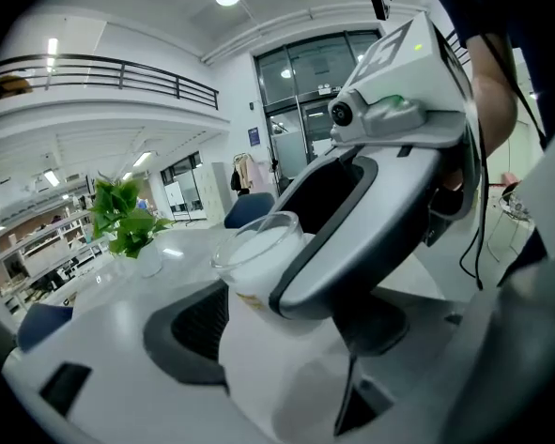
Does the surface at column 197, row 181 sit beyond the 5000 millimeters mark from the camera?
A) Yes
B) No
B
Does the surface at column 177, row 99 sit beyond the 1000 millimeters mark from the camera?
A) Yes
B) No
A
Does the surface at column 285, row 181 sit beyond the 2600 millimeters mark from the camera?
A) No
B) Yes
B
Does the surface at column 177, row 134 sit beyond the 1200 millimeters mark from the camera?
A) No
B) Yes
B
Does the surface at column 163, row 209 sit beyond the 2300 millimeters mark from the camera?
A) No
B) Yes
B
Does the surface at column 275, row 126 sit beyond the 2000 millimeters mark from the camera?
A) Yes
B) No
A
